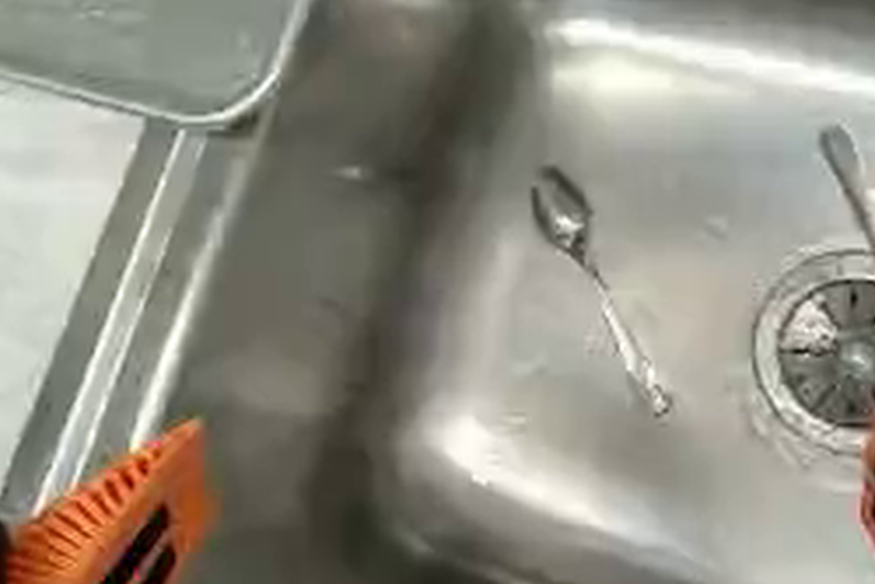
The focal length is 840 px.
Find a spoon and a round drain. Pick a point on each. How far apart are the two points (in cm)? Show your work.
Spoon: pixel (561, 208), depth: about 51.4 cm
Round drain: pixel (852, 347), depth: about 48.7 cm
Gap across the image: about 18.7 cm
Depth gap = 51.4 - 48.7 = 2.7 cm
Distance = sqrt(gap across the image^2 + depth gap^2) = sqrt(18.7^2 + 2.7^2) = 18.9 cm
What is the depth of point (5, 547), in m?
0.132
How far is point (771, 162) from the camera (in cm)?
50.6
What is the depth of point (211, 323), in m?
0.327
